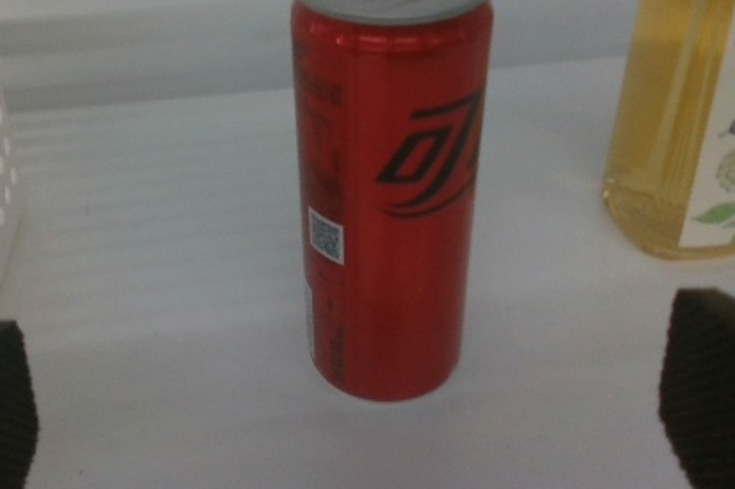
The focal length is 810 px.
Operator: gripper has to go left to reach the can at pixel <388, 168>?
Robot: Nope
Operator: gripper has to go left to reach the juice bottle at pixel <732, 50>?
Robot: Nope
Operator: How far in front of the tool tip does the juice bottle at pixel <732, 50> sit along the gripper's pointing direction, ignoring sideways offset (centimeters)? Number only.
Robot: 17.6
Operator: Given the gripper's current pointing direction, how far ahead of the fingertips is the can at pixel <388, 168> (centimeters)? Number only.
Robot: 10.9
